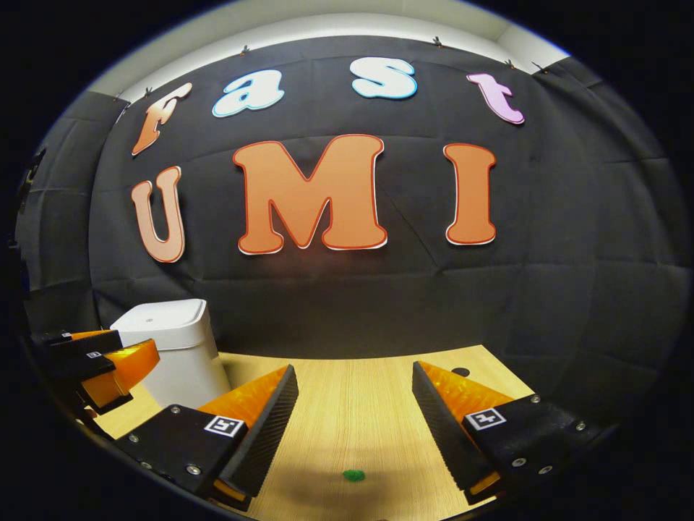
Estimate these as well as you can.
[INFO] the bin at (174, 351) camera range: 12.1 inches
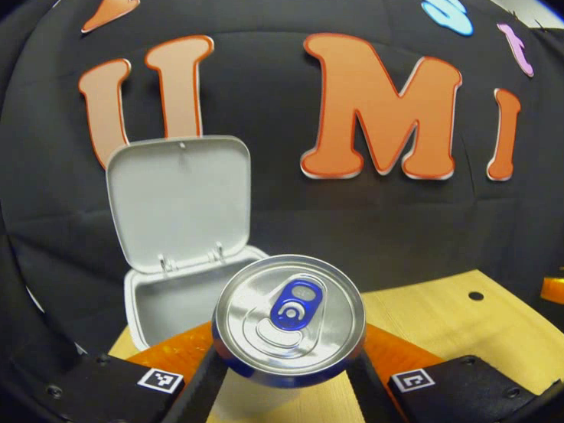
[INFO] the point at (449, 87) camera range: 14.9 inches
